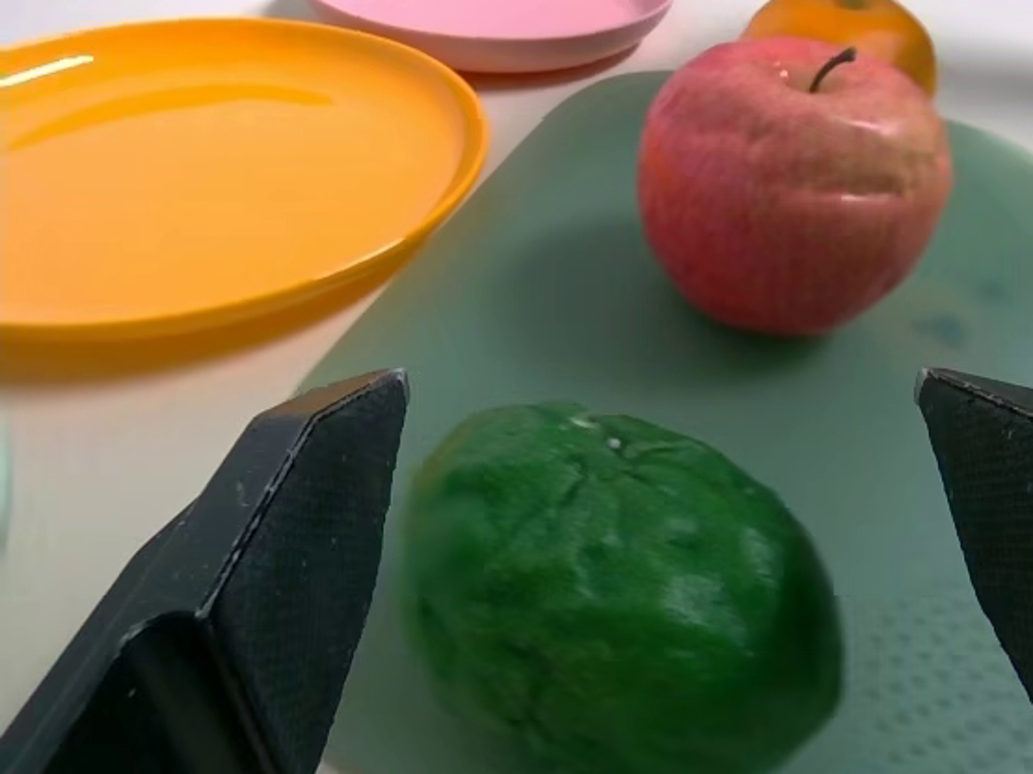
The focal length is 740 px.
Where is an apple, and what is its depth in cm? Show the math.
Pixel: (797, 181)
Opposite edges: (639, 163), (943, 210)
Apparent span = √((943 − 639)² + (210 − 163)²) = 308 px
Physical span ≈ 7.4 cm
Depth = focal length × physical span ÷ apparent span = 740 × 7.4 ÷ 308 = 17.8 cm
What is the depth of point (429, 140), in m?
0.275
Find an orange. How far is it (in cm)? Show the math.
Pixel: (840, 23)
Opposite edges: (770, 1), (933, 52)
Apparent span = √((933 − 770)² + (52 − 1)²) = 171 px
Physical span ≈ 6.2 cm
Depth = focal length × physical span ÷ apparent span = 740 × 6.2 ÷ 171 = 26.8 cm
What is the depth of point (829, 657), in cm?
10.0
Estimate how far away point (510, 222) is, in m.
0.248
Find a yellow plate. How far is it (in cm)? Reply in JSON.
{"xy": [205, 160], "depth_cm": 26.8}
